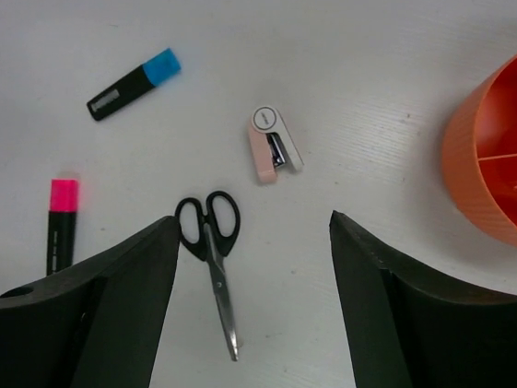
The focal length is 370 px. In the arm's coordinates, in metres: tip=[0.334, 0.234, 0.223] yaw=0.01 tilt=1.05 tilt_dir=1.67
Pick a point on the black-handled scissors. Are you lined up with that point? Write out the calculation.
Black-handled scissors: at (212, 255)
Spot straight below the gripper: (295, 229)
Gap right in the picture ~ -0.078 m
Gap up in the picture ~ -0.023 m
Picture right, in the arm's axes = (cos(yaw), sin(yaw)) = (cos(0.01), sin(0.01)) = (1.000, 0.010)
Picture up, in the arm's axes = (-sin(yaw), cos(yaw)) = (-0.010, 1.000)
Move = gap right * picture right + gap up * picture up = -0.078 * (1.000, 0.010) + (-0.023) * (-0.010, 1.000) = (-0.078, -0.024) m
Target = tip + move = (0.334, 0.234) + (-0.078, -0.024) = (0.256, 0.210) m
Length of the move = sqrt((-0.078)**2 + (-0.024)**2) = 0.082 m
Lined up (within 0.02 m)? 0.082 >= 0.02, so no
